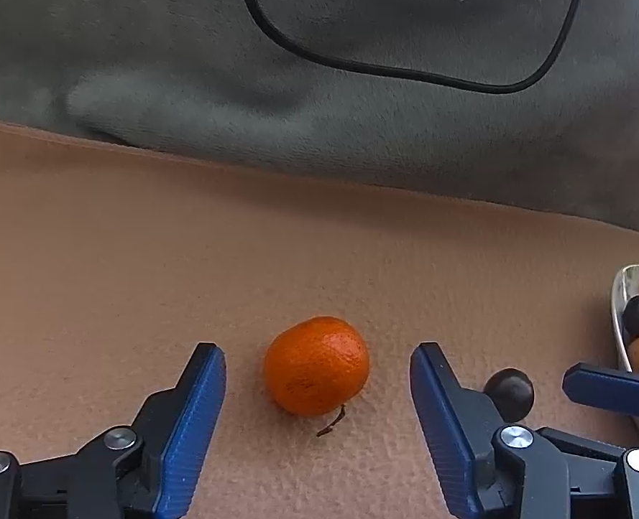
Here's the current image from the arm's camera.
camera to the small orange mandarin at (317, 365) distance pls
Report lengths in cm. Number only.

14.0

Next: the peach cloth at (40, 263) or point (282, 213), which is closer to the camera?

peach cloth at (40, 263)

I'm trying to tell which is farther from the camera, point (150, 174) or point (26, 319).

point (150, 174)

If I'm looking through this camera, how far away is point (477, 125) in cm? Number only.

20.2

